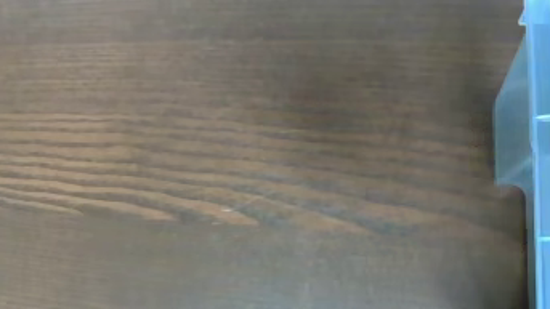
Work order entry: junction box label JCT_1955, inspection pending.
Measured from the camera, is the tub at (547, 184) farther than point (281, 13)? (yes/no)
No.
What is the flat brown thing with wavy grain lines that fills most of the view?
It is a wooden or wood-look surface, such as a tabletop.
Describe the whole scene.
A brown surface with visible wood grain takes up nearly all of the view, with lighter wavy streaks on the left. A translucent light-blue plastic item, which looks like part of a container, is cut off by the right edge. The rest of the surface is bare.
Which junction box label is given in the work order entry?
The junction box label is JCT_1955.
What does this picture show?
It shows a brown wood-grain surface with part of a translucent light-blue plastic object at the right edge.
